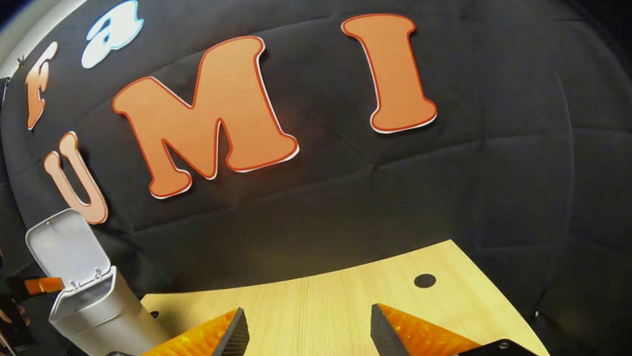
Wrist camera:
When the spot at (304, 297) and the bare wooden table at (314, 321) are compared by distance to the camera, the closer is the bare wooden table at (314, 321).
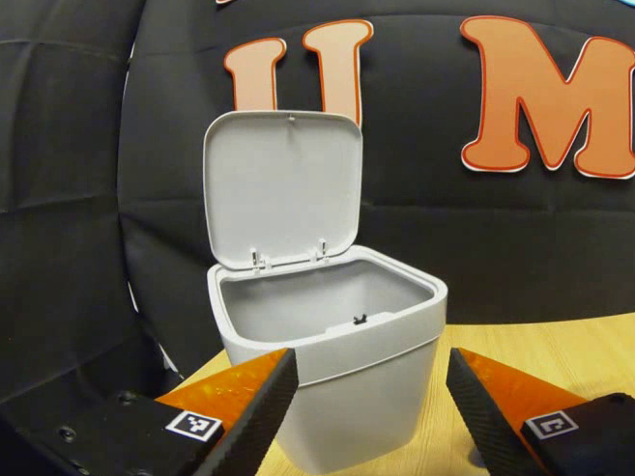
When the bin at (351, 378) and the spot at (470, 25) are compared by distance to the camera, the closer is the bin at (351, 378).
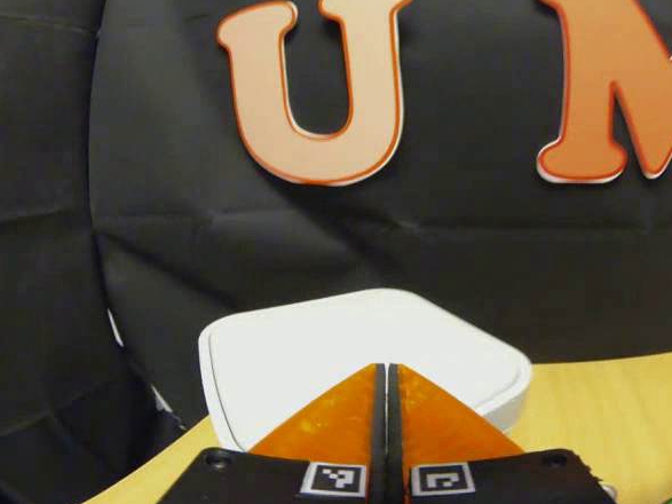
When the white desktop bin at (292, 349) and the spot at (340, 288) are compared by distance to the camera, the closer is the white desktop bin at (292, 349).
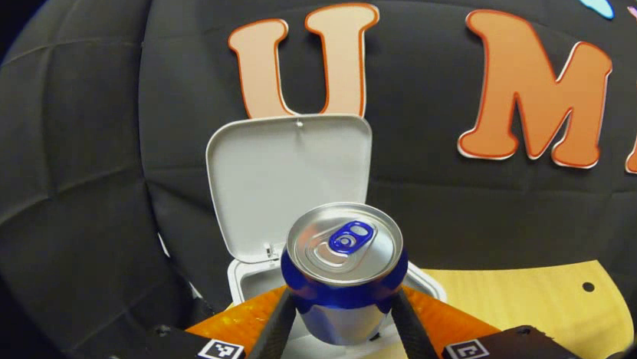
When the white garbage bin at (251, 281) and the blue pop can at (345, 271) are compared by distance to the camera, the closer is the blue pop can.
